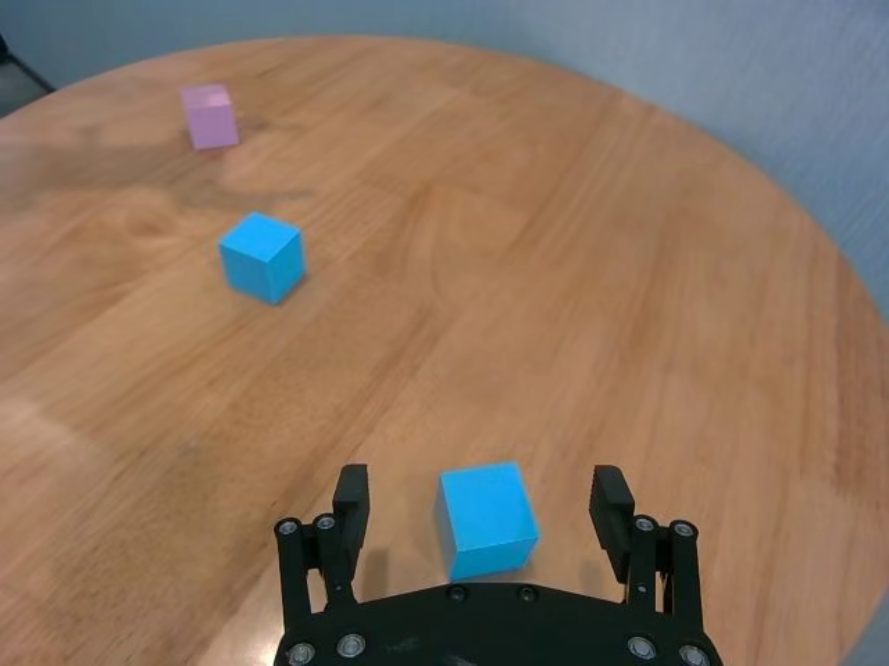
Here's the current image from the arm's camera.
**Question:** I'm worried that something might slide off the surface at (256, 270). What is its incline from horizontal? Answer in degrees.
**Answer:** about 89 degrees

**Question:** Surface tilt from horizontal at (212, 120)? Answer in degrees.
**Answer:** about 89 degrees

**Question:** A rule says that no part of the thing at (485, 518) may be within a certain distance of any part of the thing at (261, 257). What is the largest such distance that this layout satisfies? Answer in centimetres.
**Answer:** about 13.6 centimetres

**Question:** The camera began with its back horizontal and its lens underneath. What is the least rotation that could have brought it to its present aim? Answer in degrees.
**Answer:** about 42 degrees

